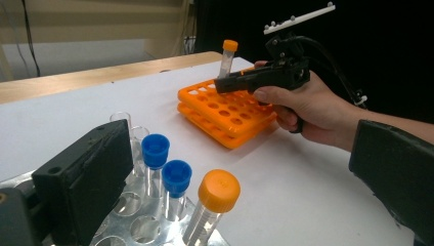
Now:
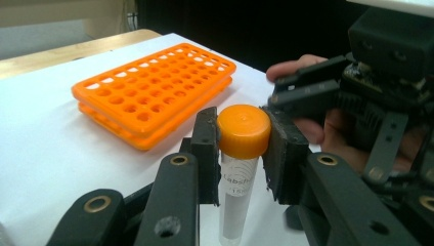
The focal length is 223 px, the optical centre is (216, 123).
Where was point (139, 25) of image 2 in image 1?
[196, 47]
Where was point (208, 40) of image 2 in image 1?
hidden
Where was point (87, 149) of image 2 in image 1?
[185, 141]
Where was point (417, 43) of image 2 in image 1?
out of view
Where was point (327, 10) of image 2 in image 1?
[384, 47]
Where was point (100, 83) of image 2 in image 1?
[198, 91]
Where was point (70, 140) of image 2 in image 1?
[171, 133]
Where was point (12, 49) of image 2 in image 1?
[87, 60]
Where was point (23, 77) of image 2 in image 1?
[131, 80]
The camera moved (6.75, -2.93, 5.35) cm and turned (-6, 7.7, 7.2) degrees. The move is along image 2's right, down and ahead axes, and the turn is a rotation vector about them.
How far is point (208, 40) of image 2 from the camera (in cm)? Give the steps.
In image 1: hidden, so can't triangulate
Depth ~ 127.2 cm
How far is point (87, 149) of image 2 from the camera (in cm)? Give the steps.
In image 1: (185, 141)
Lens distortion: small
Corrected for the turn = (185, 141) rotated by (6, -7.7, -7.2) degrees = (155, 124)
Disparity in x = 155 - 87 = 68 px
Pixels from centre = 155 - 216 = -61 px
Depth = (focal length * move right - pixels from centre * move ahead) / disparity = (223 * 6.75 - (-61) * 5.35) / 68 = (1505.25 - (-326.35)) / 68 = 1831.6 / 68 = 26.9 cm
